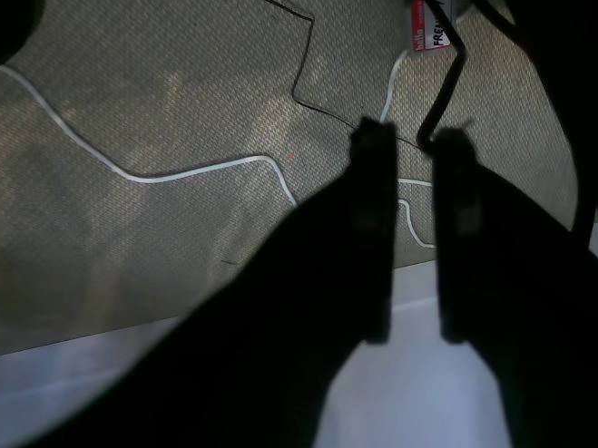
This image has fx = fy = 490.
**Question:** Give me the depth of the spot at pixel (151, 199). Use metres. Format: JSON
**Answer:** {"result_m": 0.888}

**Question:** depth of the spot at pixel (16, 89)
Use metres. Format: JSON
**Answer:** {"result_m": 0.720}

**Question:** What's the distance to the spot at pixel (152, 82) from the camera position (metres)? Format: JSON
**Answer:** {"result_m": 0.720}

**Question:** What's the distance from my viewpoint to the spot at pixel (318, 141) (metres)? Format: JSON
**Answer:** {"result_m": 0.806}

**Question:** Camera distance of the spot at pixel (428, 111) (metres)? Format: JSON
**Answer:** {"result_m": 0.760}

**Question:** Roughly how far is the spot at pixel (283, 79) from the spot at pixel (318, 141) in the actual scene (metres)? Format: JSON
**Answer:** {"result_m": 0.128}

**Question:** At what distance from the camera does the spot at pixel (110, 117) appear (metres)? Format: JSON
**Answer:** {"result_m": 0.761}

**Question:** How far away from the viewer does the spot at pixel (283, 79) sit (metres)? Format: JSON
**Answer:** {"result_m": 0.716}

